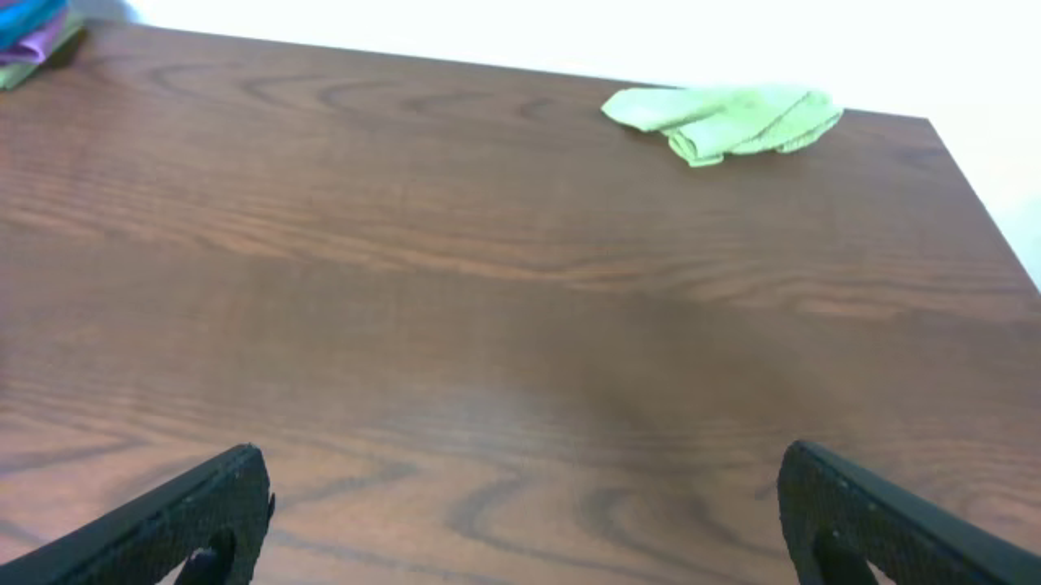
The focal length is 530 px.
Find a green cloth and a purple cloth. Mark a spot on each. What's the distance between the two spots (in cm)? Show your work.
Green cloth: pixel (742, 121), depth ≈ 61.0 cm
Purple cloth: pixel (30, 51), depth ≈ 57.6 cm
Gap across the image ≈ 79.9 cm
Depth gap = 61.0 − 57.6 = 3.4 cm
Distance = √(gap across the image² + depth gap²) = √(79.9² + 3.4²) = 80.0 cm
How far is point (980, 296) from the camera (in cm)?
53.4
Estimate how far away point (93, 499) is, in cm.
35.9
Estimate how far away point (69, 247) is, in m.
0.473
